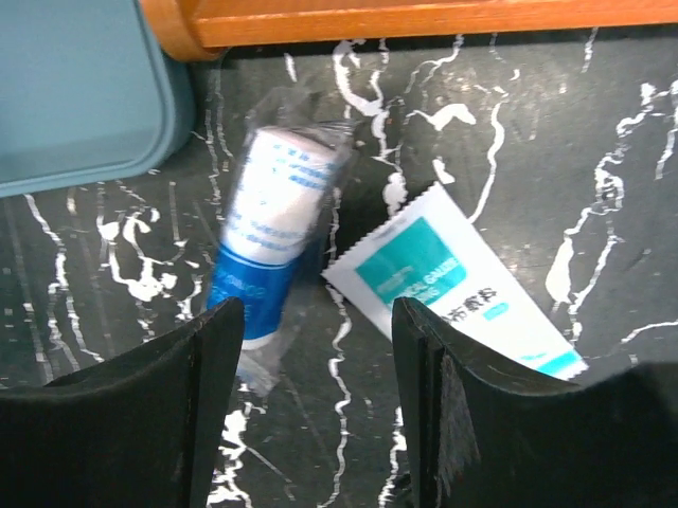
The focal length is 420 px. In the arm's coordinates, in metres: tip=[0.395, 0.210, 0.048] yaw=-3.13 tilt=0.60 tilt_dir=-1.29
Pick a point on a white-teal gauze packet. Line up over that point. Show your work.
White-teal gauze packet: pixel (456, 284)
Where the gripper would land: (331, 276)
Offset right in the picture ≈ 0.051 m
Offset up in the picture ≈ 0.000 m
Picture right, in the arm's axes = (cos(yaw), sin(yaw)) = (cos(-3.13), sin(-3.13)) = (-1.000, -0.012)
Picture up, in the arm's axes = (-sin(yaw), cos(yaw)) = (0.012, -1.000)
Move = offset right · picture right + offset up · picture up = 0.051 · (-1.000, -0.012) + 0.000 · (0.012, -1.000) = (-0.051, -0.001) m
Target = tip + move = (0.395, 0.210) + (-0.051, -0.001) = (0.344, 0.209) m
Distance to move = √((-0.051)² + (-0.001)²) = 0.051 m
Lined up before the move (within 0.02 m)? 0.051 ≥ 0.02, so no
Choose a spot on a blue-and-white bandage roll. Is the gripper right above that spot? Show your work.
Blue-and-white bandage roll: pixel (270, 238)
Where the gripper would land: (331, 276)
Offset right in the picture ≈ -0.018 m
Offset up in the picture ≈ 0.023 m
Picture right, in the arm's axes = (cos(yaw), sin(yaw)) = (cos(-3.13), sin(-3.13)) = (-1.000, -0.012)
Picture up, in the arm's axes = (-sin(yaw), cos(yaw)) = (0.012, -1.000)
Move = offset right · picture right + offset up · picture up = -0.018 · (-1.000, -0.012) + 0.023 · (0.012, -1.000) = (0.018, -0.023) m
Target = tip + move = (0.395, 0.210) + (0.018, -0.023) = (0.413, 0.187) m
Distance to move = √(0.018² + (-0.023)²) = 0.029 m
Lined up (within 0.02 m)? 0.029 ≥ 0.02, so no
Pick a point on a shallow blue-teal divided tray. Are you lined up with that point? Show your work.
Shallow blue-teal divided tray: pixel (74, 95)
Where the gripper would land: (331, 276)
Offset right in the picture ≈ -0.104 m
Offset up in the picture ≈ 0.071 m
Picture right, in the arm's axes = (cos(yaw), sin(yaw)) = (cos(-3.13), sin(-3.13)) = (-1.000, -0.012)
Picture up, in the arm's axes = (-sin(yaw), cos(yaw)) = (0.012, -1.000)
Move = offset right · picture right + offset up · picture up = -0.104 · (-1.000, -0.012) + 0.071 · (0.012, -1.000) = (0.105, -0.070) m
Target = tip + move = (0.395, 0.210) + (0.105, -0.070) = (0.500, 0.140) m
Distance to move = √(0.105² + (-0.070)²) = 0.126 m
Lined up (within 0.02 m)? 0.126 ≥ 0.02, so no
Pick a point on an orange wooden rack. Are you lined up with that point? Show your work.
Orange wooden rack: pixel (424, 16)
Where the gripper would land: (331, 276)
Offset right in the picture ≈ 0.031 m
Offset up in the picture ≈ 0.092 m
Picture right, in the arm's axes = (cos(yaw), sin(yaw)) = (cos(-3.13), sin(-3.13)) = (-1.000, -0.012)
Picture up, in the arm's axes = (-sin(yaw), cos(yaw)) = (0.012, -1.000)
Move = offset right · picture right + offset up · picture up = 0.031 · (-1.000, -0.012) + 0.092 · (0.012, -1.000) = (-0.030, -0.092) m
Target = tip + move = (0.395, 0.210) + (-0.030, -0.092) = (0.365, 0.118) m
Distance to move = √((-0.030)² + (-0.092)²) = 0.097 m
Lined up (within 0.02 m)? 0.097 ≥ 0.02, so no
